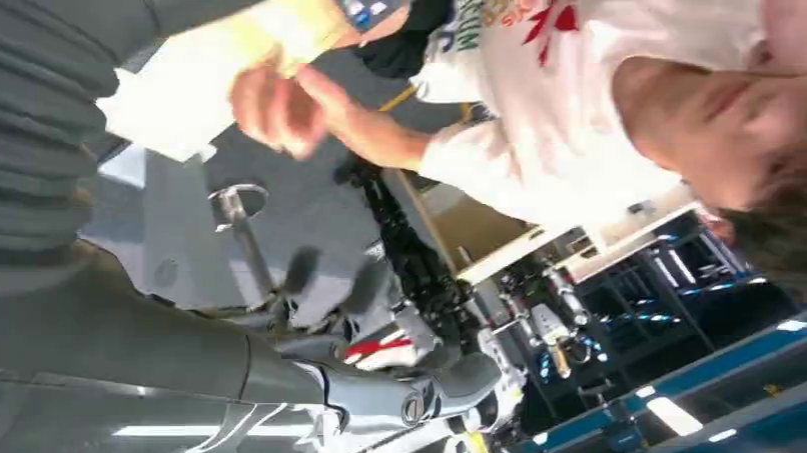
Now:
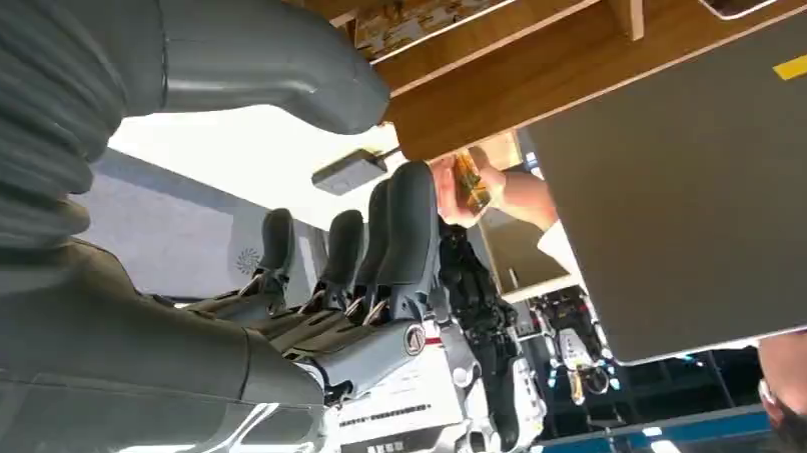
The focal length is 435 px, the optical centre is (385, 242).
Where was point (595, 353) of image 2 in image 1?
[570, 323]
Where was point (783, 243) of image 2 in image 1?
out of view
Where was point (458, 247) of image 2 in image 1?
[399, 232]
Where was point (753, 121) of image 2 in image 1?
out of view
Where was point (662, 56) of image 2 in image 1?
out of view
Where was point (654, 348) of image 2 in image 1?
out of view
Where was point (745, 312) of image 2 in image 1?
out of view
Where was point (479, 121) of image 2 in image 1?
out of view
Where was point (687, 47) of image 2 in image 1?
out of view
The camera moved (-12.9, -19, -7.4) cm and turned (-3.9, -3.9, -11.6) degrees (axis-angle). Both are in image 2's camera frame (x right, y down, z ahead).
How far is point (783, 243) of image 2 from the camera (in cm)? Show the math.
Match in image 1: out of view, so can't triangulate
Estimated depth ≈ 21.9 cm
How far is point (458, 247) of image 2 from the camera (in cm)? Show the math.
Match in image 1: (399, 232)
Lens distortion: small
Corrected for the turn = (399, 232) rotated by (3.9, 3.9, 11.6) degrees = (433, 208)
Shift in y = 208 - 247 = -39 px
Pixels from centre = 208 - 242 = -34 px
Depth = (focal length · move down - pixels from centre · move ahead) / shift = (435 · (-19) - (-34) · (-7.4)) / (-39) = (-8265 - 251.6) / (-39) = -8516.6 / (-39) = 218.4 cm
